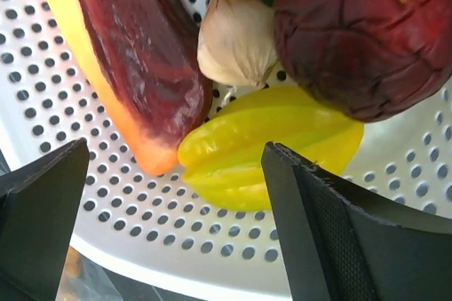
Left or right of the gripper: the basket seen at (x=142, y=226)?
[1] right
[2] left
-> 2
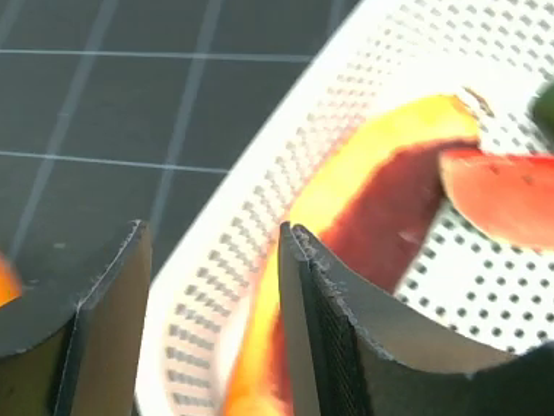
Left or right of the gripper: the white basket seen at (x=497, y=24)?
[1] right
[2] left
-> 1
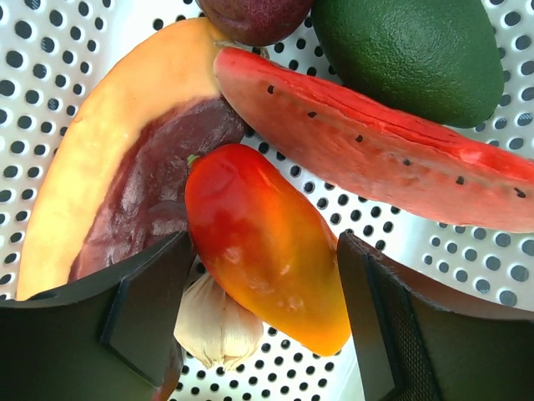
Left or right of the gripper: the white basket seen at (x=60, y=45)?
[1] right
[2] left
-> 2
